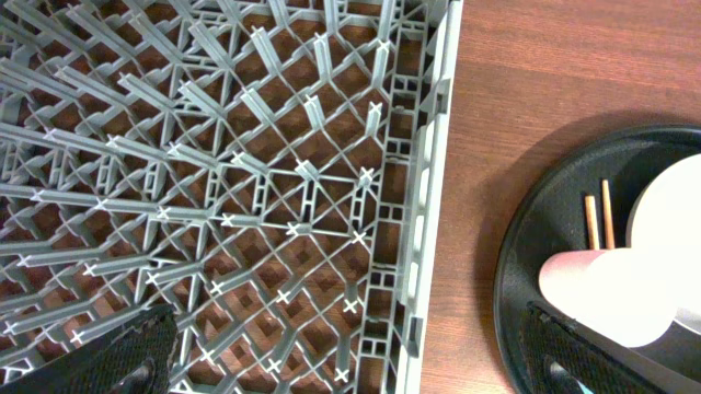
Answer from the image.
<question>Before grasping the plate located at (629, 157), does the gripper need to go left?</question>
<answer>No.</answer>
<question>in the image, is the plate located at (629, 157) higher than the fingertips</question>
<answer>Yes.</answer>
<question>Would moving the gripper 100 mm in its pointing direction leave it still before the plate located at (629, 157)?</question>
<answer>Yes.</answer>
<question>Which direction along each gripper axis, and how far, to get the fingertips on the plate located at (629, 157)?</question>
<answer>Right by 295 mm / down by 53 mm / forward by 285 mm.</answer>
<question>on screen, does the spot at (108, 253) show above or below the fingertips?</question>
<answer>Above.</answer>
